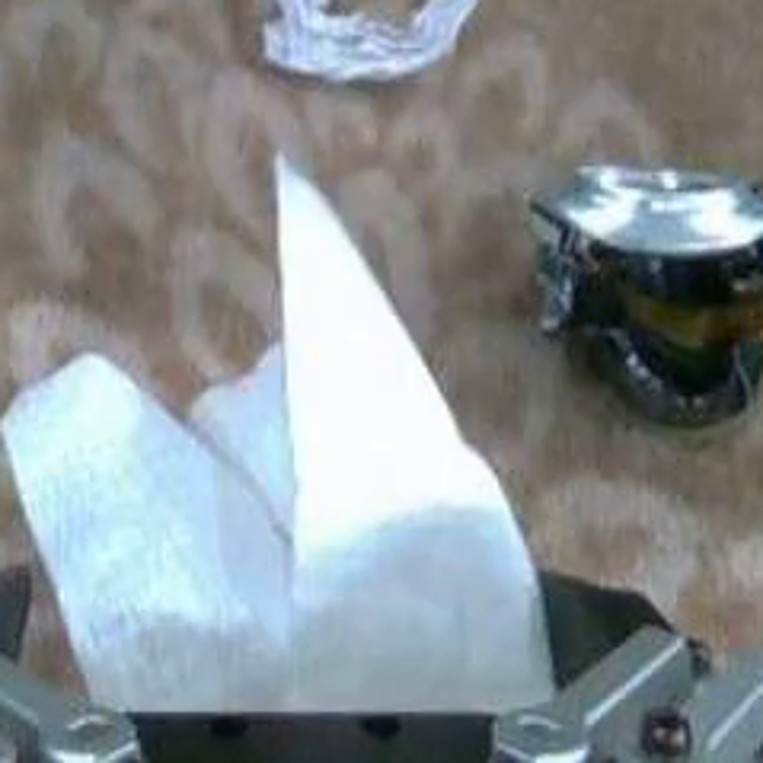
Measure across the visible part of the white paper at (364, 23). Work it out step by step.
Actual size ≈ 6.4 cm
Edges: (279, 14), (457, 33)
Size in pixels = √((457 - 279)² + (33 - 14)²) = 179 px
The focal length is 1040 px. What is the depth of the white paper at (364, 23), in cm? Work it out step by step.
Depth = focal length · actual size / size in pixels = 1040 · 6.4 / 179 = 37.2 cm
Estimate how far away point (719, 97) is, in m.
0.394
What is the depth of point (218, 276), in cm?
31.4
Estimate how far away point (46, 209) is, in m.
0.322
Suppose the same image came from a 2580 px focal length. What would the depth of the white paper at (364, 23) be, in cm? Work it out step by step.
Depth = focal length · actual size / size in pixels = 2580 · 6.4 / 179 = 92.2 cm
